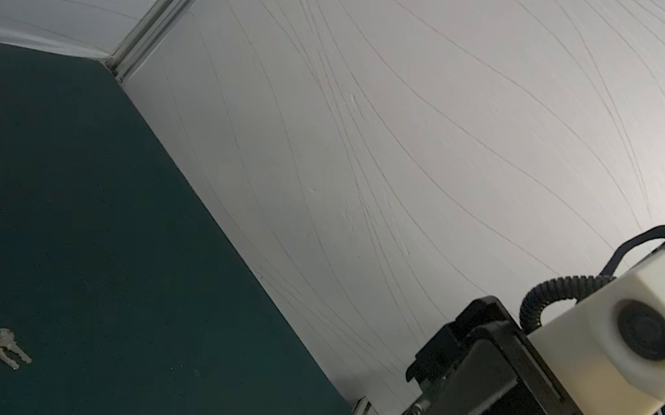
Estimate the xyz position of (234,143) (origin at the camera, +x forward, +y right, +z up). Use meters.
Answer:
(0.836, -0.171, 0.109)

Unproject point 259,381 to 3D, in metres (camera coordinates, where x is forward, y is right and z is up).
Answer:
(0.650, -0.098, -0.232)

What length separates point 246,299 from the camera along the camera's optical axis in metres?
0.736

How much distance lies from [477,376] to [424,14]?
24.86 inches

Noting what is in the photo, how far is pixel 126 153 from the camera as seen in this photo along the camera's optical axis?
0.735 m

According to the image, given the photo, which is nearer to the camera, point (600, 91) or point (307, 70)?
point (600, 91)

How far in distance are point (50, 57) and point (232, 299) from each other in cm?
44.1

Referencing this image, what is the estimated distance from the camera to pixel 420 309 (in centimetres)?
74.8

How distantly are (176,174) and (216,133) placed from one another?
103 mm

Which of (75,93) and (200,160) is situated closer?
(75,93)

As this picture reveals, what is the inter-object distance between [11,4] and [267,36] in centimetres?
34.1

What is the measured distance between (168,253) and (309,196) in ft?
0.795

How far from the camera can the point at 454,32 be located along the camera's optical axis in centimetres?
66.9

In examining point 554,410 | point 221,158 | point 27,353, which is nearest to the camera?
point 554,410

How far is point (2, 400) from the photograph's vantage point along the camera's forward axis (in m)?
0.430

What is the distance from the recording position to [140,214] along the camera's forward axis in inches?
26.84

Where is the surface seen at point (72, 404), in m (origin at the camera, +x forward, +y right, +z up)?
(0.466, -0.245, -0.177)

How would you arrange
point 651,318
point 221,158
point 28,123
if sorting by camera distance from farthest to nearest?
point 221,158 → point 28,123 → point 651,318

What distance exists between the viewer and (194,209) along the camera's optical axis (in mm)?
776

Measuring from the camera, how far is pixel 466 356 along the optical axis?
0.173 m

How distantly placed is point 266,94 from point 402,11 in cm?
27.0

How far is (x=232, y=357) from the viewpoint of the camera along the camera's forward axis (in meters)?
0.642
